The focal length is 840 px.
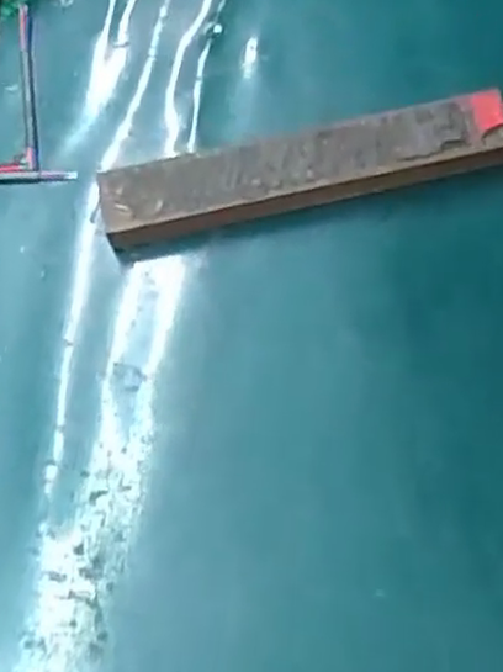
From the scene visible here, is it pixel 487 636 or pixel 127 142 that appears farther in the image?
pixel 127 142

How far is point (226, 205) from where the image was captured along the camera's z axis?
36.9 cm

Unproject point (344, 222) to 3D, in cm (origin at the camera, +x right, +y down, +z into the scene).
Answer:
(4.3, -5.3, 38.0)

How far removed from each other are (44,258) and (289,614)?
184 mm

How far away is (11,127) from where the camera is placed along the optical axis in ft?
1.33

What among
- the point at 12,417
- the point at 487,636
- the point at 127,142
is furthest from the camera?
the point at 127,142

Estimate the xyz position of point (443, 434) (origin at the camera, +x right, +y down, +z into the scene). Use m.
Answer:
(0.079, 0.039, 0.351)

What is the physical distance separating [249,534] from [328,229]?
0.442 ft

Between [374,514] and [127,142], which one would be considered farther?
[127,142]

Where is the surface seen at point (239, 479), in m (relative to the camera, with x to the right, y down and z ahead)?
(-0.004, 0.056, 0.350)

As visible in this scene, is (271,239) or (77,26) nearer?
(271,239)

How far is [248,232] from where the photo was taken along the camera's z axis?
1.252ft

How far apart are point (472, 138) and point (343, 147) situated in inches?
2.34

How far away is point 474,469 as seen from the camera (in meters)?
0.35

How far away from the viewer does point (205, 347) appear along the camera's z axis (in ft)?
1.19

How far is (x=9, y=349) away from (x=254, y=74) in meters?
0.18

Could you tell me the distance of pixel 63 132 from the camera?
406 millimetres

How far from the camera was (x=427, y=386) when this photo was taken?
0.36 meters

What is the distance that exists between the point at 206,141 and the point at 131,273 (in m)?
0.08

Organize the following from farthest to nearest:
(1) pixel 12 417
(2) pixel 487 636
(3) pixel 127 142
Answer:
(3) pixel 127 142 > (1) pixel 12 417 > (2) pixel 487 636

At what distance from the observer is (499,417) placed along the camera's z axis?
349 mm

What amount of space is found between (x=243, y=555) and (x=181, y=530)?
0.03m

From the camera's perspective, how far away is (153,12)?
1.394ft
